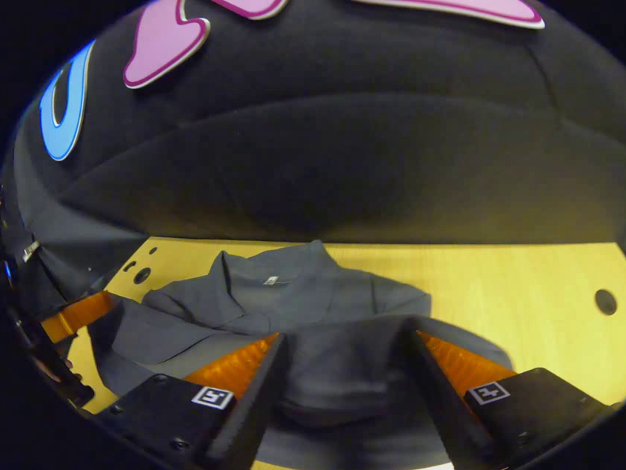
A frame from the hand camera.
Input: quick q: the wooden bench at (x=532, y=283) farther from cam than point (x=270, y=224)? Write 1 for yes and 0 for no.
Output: 0
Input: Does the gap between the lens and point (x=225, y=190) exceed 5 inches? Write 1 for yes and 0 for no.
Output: 1
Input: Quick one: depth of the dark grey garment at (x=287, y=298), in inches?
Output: 11.5 inches
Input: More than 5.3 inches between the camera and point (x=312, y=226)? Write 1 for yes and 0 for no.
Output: 1
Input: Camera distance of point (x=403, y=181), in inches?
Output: 8.8 inches
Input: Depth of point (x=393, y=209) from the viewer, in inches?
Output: 10.4 inches
